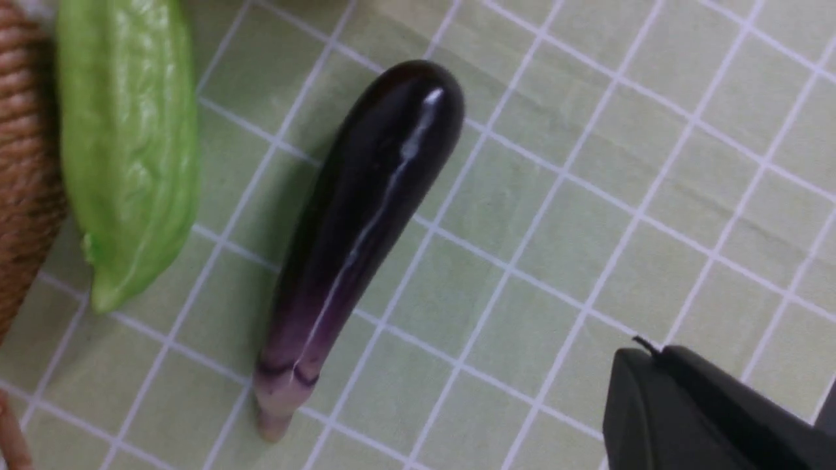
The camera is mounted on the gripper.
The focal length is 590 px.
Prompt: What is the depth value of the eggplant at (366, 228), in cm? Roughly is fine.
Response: 22 centimeters

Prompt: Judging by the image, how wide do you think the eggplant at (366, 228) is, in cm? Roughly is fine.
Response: 4 centimeters

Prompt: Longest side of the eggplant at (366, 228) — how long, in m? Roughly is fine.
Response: 0.15 meters

